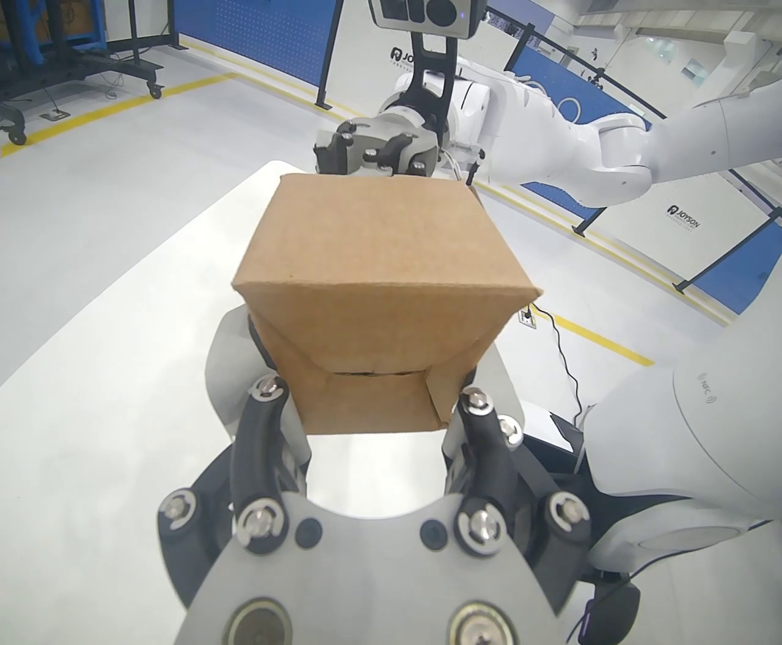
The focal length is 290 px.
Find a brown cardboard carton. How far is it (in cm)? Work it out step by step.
Location: (376, 289)
Edge pixels: (247, 303), (521, 307)
Size in the image = √((521 - 247)² + (307 - 303)²) = 274 px
Physical size ≈ 6.6 cm
Distance from the camera = focal length · physical size / size in the image = 290 · 6.6 / 274 = 7.0 cm
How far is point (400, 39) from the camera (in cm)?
224.1
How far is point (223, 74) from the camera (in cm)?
247.4
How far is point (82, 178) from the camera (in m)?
1.237
